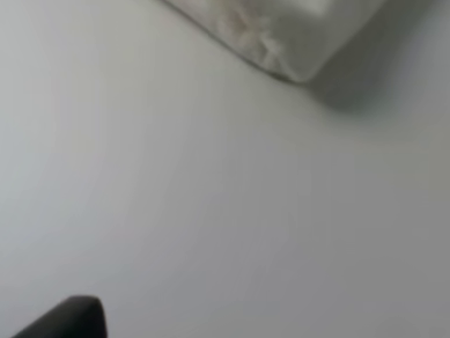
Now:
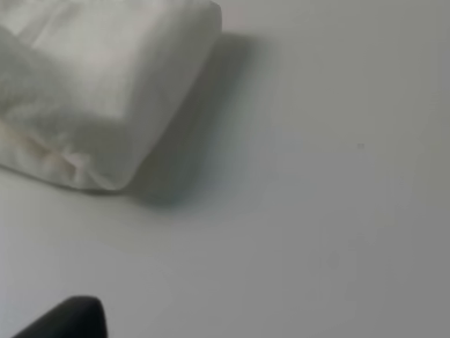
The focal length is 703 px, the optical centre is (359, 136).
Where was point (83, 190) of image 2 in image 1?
[270, 72]
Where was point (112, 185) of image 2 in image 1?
[296, 77]
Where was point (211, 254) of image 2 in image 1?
[371, 170]
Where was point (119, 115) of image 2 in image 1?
[319, 11]
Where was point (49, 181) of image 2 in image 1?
[241, 54]
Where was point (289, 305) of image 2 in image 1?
[434, 244]
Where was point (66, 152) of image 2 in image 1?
[264, 35]
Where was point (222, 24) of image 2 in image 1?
out of view
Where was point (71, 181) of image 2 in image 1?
[260, 61]
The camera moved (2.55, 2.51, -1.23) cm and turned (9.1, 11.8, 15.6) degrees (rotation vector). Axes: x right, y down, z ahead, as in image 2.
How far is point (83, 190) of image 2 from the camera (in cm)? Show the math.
In image 1: (270, 72)
Lens distortion: small
With the camera's turn undone = (270, 72) rotated by (-9.1, -11.8, -15.6) degrees = (119, 231)
Parallax in y = 231 - 190 = 41 px
Pixels from centre = 231 - 136 = 95 px
Depth = (focal length * move down - pixels from centre * move ahead) / parallax = (703 * 2.51 - 95 * (-1.23)) / 41 = (1764.53 - (-116.85)) / 41 = 1881.38 / 41 = 45.9 cm
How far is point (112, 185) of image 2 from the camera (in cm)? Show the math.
In image 1: (296, 77)
Lens distortion: small
With the camera's turn undone = (296, 77) rotated by (-9.1, -11.8, -15.6) degrees = (148, 228)
Parallax in y = 228 - 185 = 43 px
Pixels from centre = 228 - 136 = 92 px
Depth = (focal length * move down - pixels from centre * move ahead) / parallax = (703 * 2.51 - 92 * (-1.23)) / 43 = (1764.53 - (-113.16)) / 43 = 1877.69 / 43 = 43.7 cm
